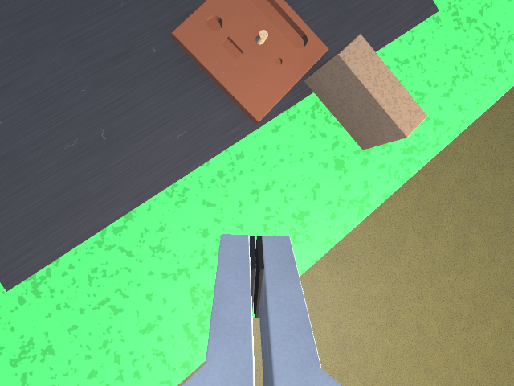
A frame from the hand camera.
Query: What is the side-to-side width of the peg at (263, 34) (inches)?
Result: 0.4
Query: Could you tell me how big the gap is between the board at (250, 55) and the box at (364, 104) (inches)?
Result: 0.2
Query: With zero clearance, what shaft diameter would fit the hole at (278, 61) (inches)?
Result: 0.3
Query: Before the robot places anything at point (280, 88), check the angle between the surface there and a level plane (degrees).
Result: 0
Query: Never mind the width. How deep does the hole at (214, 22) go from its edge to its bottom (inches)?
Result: 0.3
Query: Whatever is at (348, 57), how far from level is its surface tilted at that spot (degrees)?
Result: 1
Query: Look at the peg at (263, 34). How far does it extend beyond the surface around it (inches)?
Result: 0.5
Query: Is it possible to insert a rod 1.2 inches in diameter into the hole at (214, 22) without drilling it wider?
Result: no
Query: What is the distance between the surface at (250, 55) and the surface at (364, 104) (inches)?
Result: 4.8
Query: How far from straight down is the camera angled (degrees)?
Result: 17
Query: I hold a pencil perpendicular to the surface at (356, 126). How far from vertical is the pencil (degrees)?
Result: 90
